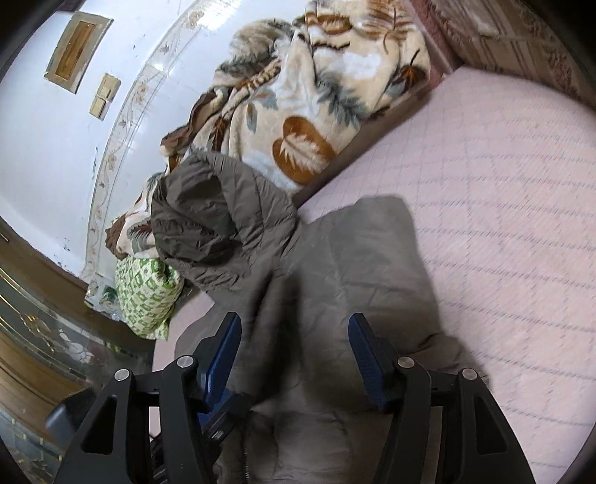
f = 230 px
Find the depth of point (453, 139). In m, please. about 0.220m
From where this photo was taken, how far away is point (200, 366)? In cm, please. about 7.3cm
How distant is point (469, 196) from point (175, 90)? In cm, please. about 78.1cm
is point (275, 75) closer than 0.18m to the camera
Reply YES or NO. NO
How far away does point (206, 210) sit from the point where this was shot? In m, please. about 0.353m
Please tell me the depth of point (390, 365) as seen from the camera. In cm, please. about 7.3cm
